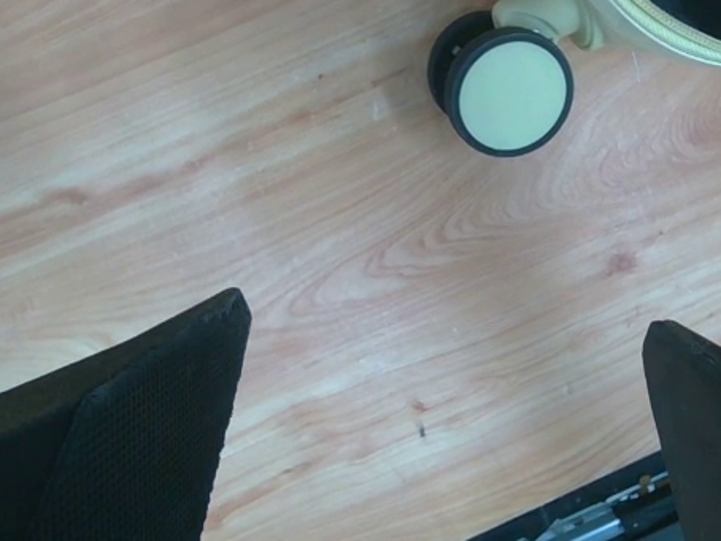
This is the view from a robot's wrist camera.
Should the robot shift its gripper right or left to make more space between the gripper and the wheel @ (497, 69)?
left

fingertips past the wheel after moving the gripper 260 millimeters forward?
yes

